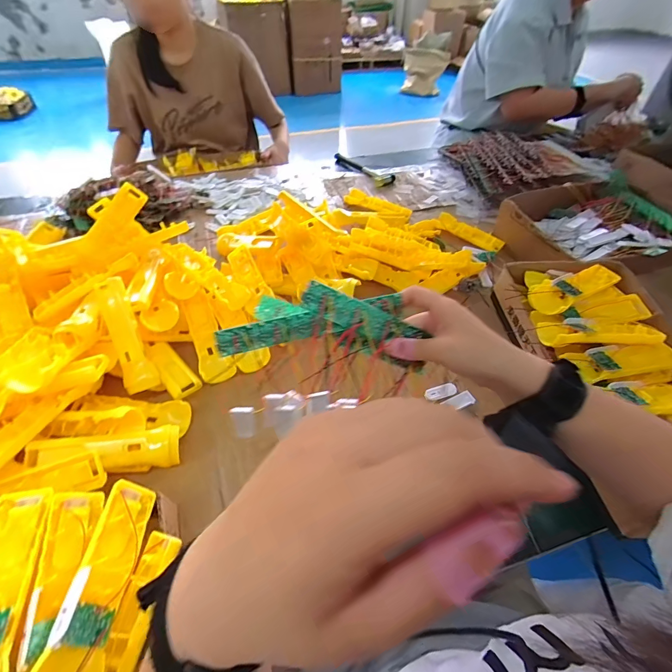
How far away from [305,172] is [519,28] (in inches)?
27.64

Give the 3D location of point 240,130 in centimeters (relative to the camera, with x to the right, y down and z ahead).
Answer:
(-31.6, -67.8, 120.0)

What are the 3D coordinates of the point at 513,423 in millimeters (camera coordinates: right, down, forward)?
(151, 75, 309)

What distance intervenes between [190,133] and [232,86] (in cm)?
19.4

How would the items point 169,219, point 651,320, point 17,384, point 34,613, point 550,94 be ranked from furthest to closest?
point 550,94 > point 169,219 > point 651,320 > point 17,384 > point 34,613

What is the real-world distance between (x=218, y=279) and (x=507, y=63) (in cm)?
105.6

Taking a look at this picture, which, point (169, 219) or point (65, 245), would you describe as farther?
point (169, 219)

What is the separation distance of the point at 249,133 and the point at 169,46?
311mm

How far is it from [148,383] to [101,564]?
9.70 inches

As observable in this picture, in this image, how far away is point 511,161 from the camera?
916 mm

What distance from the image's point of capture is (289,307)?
1.126 feet

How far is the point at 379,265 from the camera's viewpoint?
2.268 ft

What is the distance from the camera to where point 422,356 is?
0.339 metres

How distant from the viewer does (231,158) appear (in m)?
1.174

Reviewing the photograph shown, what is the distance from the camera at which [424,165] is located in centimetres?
105.0

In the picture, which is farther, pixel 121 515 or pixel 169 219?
pixel 169 219

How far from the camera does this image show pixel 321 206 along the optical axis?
2.796 feet

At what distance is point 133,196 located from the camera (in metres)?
0.655

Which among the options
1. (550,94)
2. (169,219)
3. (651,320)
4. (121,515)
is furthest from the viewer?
(550,94)

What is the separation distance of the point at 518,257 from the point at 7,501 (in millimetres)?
882

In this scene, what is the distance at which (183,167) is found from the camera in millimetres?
1070

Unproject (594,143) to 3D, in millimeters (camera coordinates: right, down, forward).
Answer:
(722, -536, 1013)
